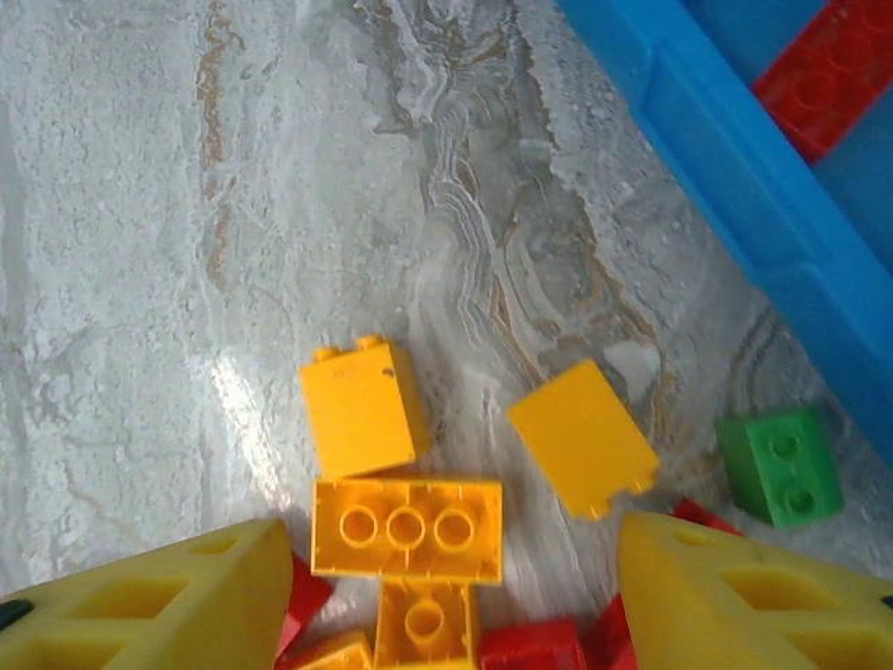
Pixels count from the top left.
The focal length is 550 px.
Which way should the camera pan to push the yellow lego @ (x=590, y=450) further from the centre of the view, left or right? Left.
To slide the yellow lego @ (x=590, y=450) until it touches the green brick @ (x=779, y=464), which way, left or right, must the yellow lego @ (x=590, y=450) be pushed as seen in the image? Right.
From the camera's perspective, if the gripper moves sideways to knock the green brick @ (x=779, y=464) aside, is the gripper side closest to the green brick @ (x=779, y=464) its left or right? Right.
